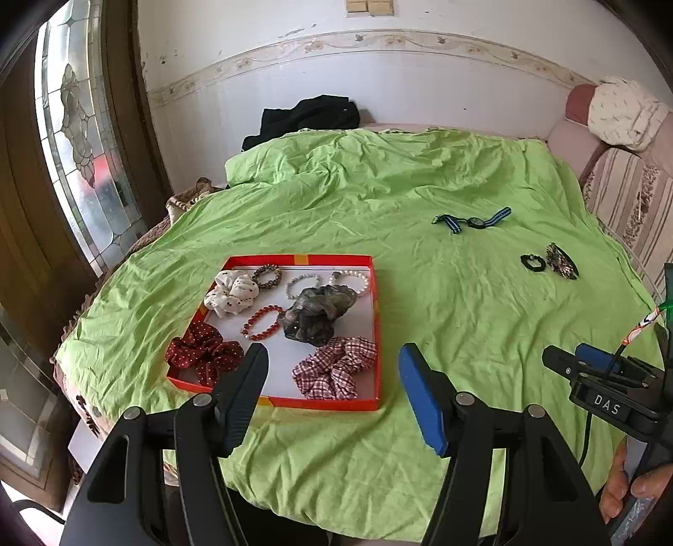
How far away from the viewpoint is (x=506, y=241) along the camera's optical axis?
1.602 ft

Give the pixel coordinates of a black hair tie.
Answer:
[533, 263]

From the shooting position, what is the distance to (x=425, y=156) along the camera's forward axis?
60.6 cm

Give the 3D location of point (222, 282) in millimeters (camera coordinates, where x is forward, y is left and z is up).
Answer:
(396, 184, -2)

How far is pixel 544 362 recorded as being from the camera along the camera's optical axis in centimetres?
15.7

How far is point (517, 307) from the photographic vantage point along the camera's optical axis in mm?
345

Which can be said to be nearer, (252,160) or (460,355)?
(460,355)

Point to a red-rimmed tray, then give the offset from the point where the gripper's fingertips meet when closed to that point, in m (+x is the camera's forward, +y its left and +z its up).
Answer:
(375, 336), offset (0.182, -0.051, -0.034)

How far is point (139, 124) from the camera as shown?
0.772 meters

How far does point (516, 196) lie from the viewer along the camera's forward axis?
1.807ft

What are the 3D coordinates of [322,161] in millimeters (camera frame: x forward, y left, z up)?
(679, 36, 341)

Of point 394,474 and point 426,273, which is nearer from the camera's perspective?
point 394,474

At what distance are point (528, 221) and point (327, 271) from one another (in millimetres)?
522

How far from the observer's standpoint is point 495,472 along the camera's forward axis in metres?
0.176

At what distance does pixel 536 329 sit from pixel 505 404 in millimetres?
150

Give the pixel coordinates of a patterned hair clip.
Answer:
(562,261)

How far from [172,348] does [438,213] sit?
1.997ft

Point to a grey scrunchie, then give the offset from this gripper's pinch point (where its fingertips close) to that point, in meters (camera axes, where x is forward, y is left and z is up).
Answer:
(318, 311), offset (0.151, 0.018, 0.001)

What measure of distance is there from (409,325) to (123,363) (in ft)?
1.489

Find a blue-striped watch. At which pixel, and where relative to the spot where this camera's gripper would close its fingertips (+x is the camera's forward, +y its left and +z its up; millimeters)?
(473,221), offset (425, -339, 181)

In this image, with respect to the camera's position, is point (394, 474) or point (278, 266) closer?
point (394, 474)

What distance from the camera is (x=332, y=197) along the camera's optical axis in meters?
0.677

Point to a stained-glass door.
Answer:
(80,139)
